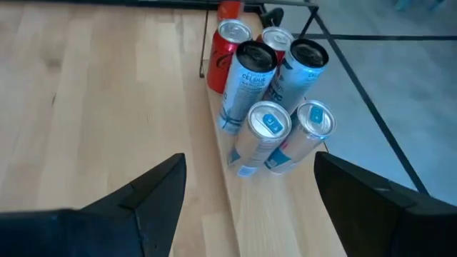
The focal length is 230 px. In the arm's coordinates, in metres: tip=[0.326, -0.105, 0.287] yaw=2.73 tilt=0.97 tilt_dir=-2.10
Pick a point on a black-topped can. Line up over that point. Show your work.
Black-topped can: at (243, 86)
Going straight down, the gripper lands at: (201, 247)
Gap right in the image ≈ 0.028 m
Gap up in the image ≈ 0.162 m
Image right, in the arm's axes = (cos(yaw), sin(yaw)) = (cos(2.73), sin(2.73)) = (-0.916, 0.400)
Image up, in the arm's axes = (-sin(yaw), cos(yaw)) = (-0.400, -0.916)
Move = gap right · image right + gap up · image up = 0.028 · (-0.916, 0.400) + 0.162 · (-0.400, -0.916) = (-0.090, -0.137) m
Goal = tip + move = (0.326, -0.105) + (-0.090, -0.137) = (0.236, -0.242) m
Distance to move = √((-0.090)² + (-0.137)²) = 0.164 m
Lined up to begin with (within 0.02 m)? 0.164 ≥ 0.02, so no
